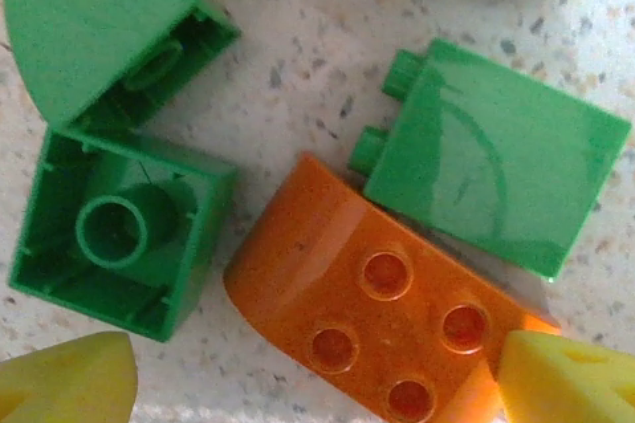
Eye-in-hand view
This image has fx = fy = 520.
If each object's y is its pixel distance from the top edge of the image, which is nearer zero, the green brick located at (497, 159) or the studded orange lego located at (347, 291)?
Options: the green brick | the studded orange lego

the green brick

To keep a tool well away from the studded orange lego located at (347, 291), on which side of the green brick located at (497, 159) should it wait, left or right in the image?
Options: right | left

right

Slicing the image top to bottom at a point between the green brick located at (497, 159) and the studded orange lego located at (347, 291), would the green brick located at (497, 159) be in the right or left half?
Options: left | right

right

